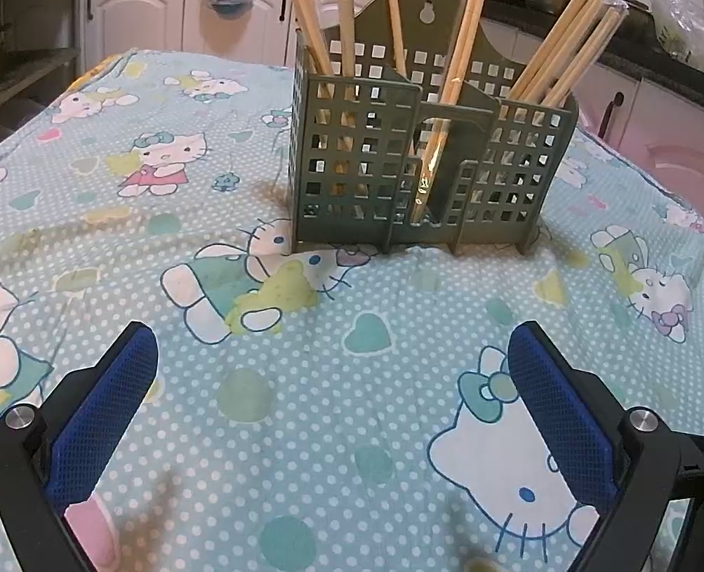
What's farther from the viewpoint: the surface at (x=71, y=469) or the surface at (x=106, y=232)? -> surface at (x=106, y=232)
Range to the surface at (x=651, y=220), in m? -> 0.390
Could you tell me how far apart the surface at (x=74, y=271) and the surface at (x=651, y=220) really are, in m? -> 0.520
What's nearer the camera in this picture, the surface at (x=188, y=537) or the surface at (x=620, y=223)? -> surface at (x=188, y=537)
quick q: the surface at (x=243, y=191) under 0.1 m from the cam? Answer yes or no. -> No.
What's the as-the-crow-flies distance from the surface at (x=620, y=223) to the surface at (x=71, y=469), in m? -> 0.443
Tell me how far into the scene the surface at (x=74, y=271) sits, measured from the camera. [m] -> 0.203
